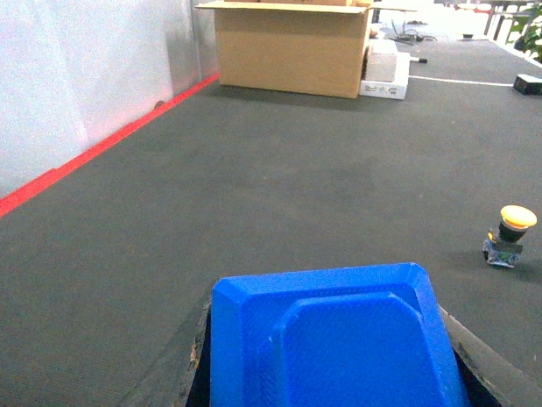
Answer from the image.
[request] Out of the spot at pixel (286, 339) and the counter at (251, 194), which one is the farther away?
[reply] counter at (251, 194)
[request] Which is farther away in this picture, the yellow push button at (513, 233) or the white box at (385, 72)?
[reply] white box
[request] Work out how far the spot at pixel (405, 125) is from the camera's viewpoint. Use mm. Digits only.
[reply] 931
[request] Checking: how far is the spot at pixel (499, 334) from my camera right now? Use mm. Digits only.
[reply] 386
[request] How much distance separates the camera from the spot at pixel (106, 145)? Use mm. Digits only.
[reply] 834
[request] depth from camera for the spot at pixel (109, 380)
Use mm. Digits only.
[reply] 348
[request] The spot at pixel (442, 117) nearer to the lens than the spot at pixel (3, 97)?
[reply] no
